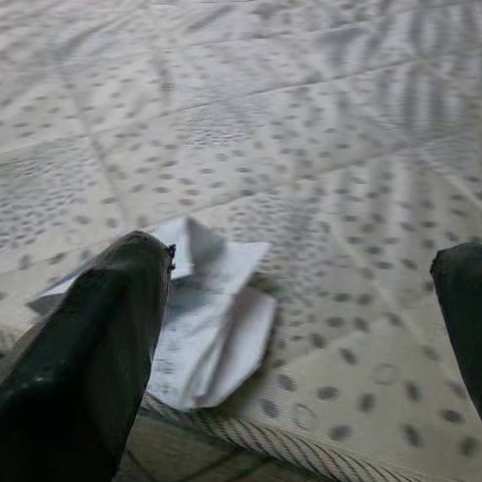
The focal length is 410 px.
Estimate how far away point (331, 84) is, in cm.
34.1
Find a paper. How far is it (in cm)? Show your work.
Location: (203, 312)
Edge pixels: (210, 405), (214, 232)
Span in pixels = √((214 − 210)² + (405 − 232)²) = 173 px
True span ≈ 7.6 cm
Distance = focal length × true span ÷ span in pixels = 410 × 7.6 ÷ 173 = 18.0 cm
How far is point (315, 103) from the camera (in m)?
0.319
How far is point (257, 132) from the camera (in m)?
0.290
